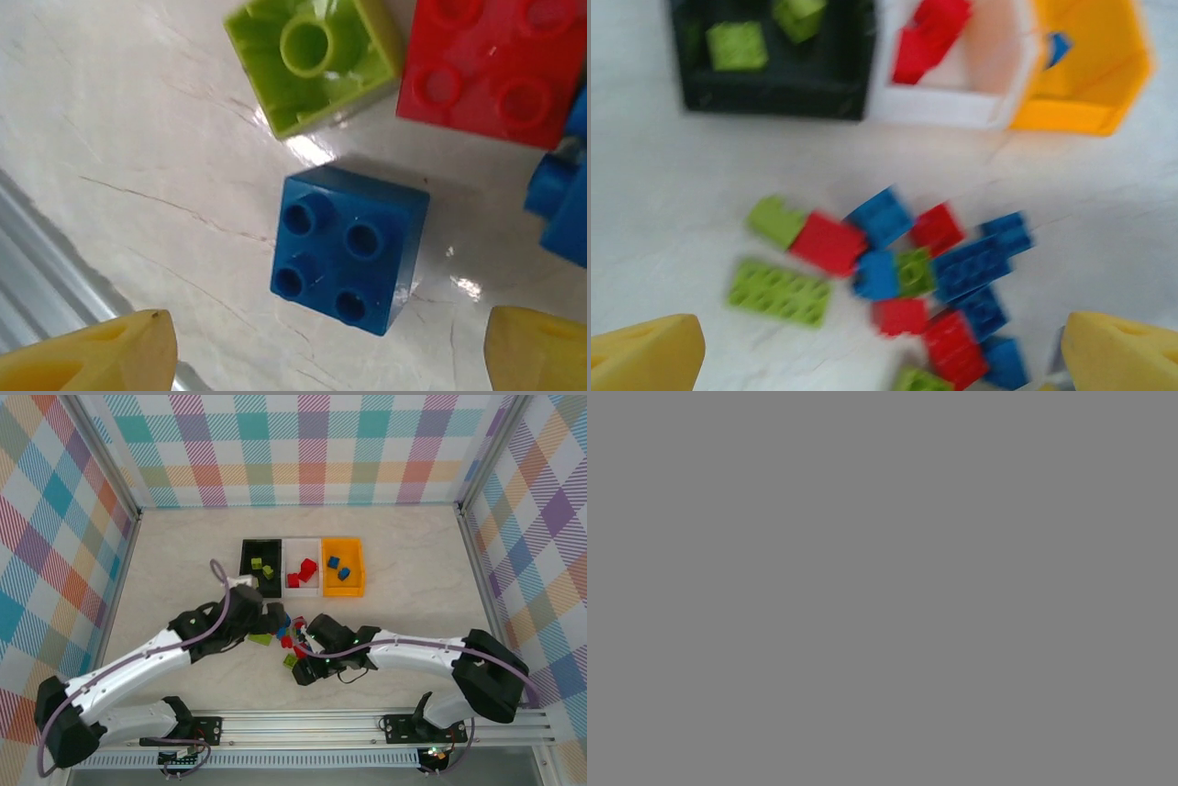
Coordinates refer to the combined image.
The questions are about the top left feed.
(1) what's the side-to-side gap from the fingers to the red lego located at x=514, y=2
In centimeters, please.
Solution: right: 3.3 centimeters
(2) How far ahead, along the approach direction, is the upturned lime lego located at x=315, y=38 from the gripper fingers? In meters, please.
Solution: 0.041 meters
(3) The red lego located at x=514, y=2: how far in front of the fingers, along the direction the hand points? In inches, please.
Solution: 0.8 inches
